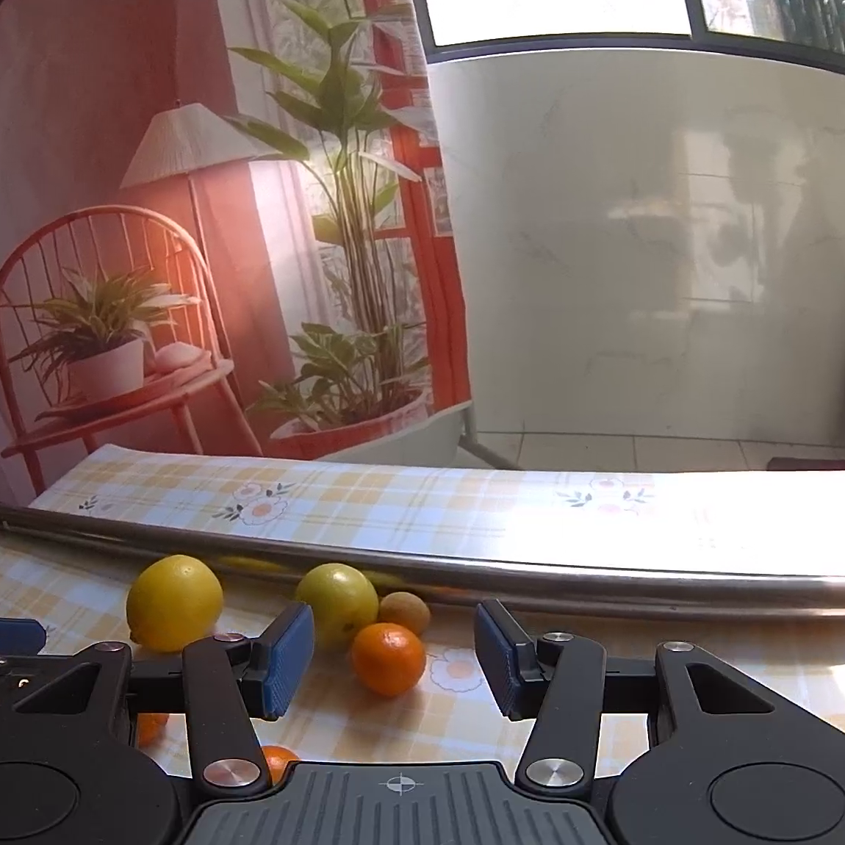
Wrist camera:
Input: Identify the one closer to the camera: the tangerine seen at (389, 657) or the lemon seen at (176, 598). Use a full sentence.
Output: Of the tangerine seen at (389, 657) and the lemon seen at (176, 598), the shallower in depth is the tangerine.
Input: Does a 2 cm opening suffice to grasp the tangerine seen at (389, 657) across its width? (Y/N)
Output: N
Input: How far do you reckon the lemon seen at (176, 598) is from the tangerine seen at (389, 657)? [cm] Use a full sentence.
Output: From the lemon seen at (176, 598) to the tangerine seen at (389, 657) it is 13.1 cm.
